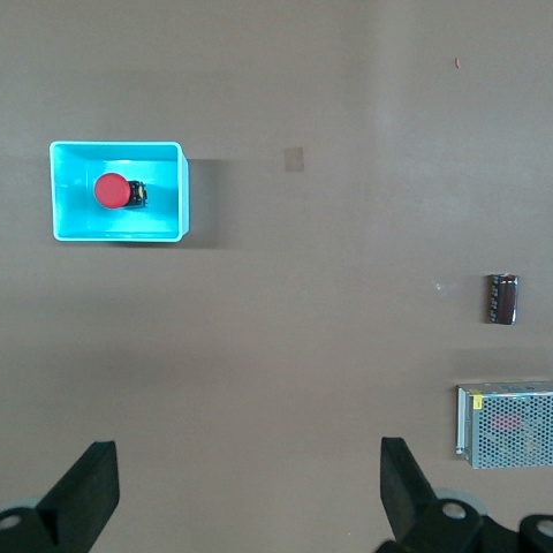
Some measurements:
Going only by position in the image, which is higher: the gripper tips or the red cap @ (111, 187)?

the red cap @ (111, 187)

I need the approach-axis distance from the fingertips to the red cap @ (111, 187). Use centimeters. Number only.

32.9

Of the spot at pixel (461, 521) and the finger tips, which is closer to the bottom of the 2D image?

the spot at pixel (461, 521)

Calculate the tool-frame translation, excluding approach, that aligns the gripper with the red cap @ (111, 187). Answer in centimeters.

left: 17.3, up: 13.6

